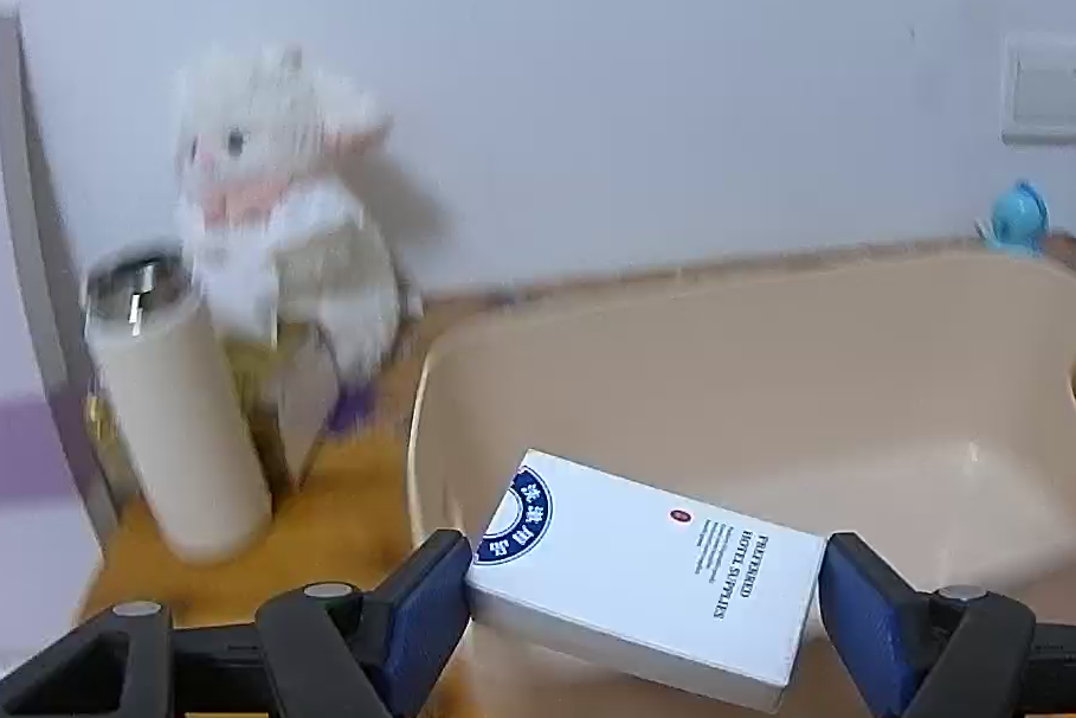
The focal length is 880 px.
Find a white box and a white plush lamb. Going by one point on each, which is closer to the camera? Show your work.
White box: pixel (618, 572), depth ≈ 14.1 cm
White plush lamb: pixel (276, 242), depth ≈ 49.7 cm
Depths: 14.1 < 49.7
Answer: white box
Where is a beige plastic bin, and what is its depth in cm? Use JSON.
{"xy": [900, 402], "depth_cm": 43.6}
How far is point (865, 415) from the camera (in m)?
0.43
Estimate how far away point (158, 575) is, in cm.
39.5
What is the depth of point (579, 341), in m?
0.39
